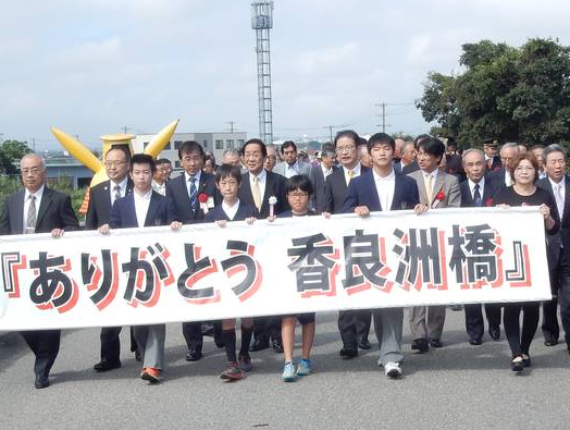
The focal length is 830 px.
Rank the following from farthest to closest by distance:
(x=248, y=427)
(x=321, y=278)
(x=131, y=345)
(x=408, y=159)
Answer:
(x=408, y=159), (x=131, y=345), (x=321, y=278), (x=248, y=427)

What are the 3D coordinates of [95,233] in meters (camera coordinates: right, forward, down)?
(-1.63, 7.17, 0.16)

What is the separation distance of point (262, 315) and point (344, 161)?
2357mm

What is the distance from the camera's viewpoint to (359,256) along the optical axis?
704 cm

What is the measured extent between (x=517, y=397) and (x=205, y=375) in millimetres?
2634

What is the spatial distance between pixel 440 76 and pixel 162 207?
31.7 metres

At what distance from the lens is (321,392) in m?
6.41

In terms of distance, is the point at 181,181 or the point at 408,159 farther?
the point at 408,159

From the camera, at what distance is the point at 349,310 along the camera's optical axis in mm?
7201

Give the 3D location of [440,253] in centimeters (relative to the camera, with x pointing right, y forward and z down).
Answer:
(131, 702, 32)

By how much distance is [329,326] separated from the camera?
9456 mm

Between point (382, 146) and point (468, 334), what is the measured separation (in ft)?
8.03

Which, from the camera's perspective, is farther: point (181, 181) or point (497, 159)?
point (497, 159)

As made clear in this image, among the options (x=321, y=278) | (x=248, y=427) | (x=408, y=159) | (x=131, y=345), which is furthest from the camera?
(x=408, y=159)

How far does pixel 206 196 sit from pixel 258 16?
7077 centimetres

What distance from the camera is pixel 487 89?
26.2 meters

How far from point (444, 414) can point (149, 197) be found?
127 inches

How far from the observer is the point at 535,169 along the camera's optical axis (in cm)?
726

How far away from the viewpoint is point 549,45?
2544 centimetres

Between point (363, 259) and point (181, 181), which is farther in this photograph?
point (181, 181)

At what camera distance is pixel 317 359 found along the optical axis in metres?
7.64

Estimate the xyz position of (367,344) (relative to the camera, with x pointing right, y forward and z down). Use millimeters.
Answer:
(795, 8056, 1253)

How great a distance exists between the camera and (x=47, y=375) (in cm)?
707
